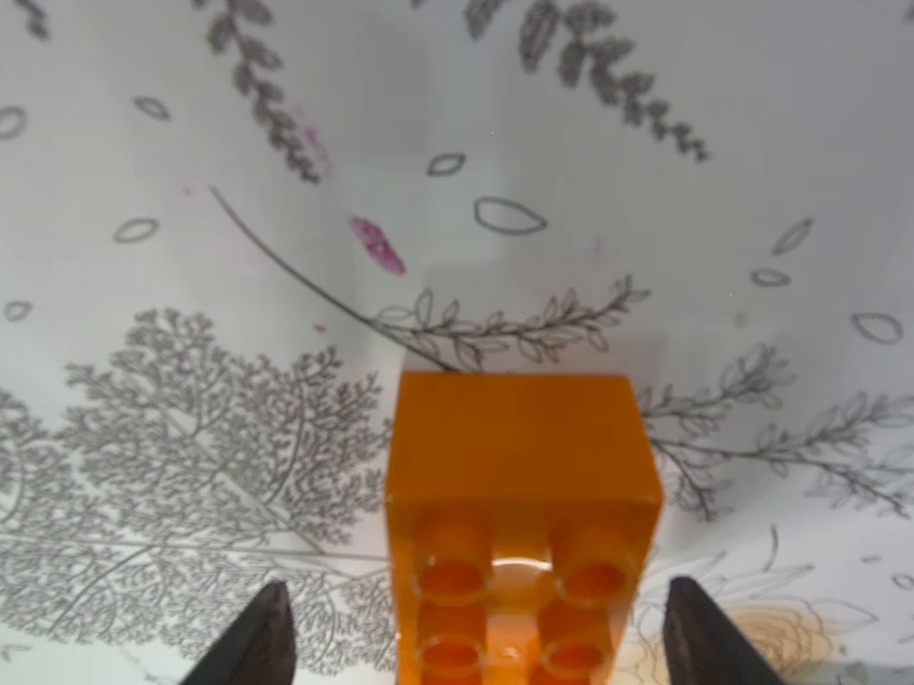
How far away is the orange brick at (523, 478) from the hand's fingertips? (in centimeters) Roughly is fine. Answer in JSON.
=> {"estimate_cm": 4}
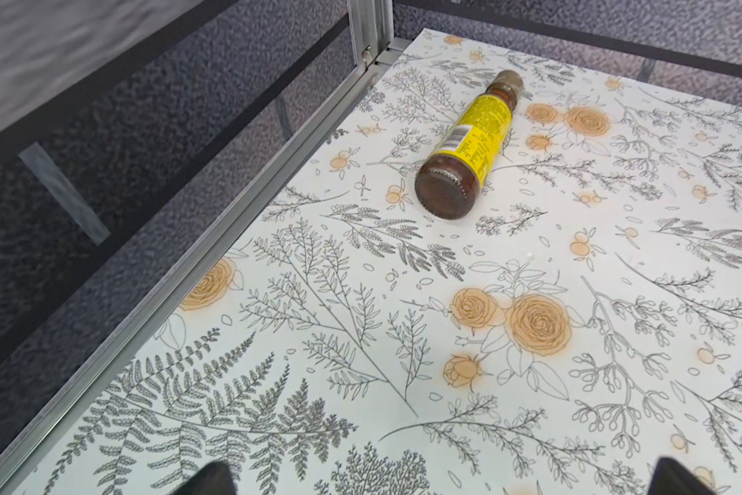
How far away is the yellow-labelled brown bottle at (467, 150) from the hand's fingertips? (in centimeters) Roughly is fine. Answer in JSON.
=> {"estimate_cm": 22}
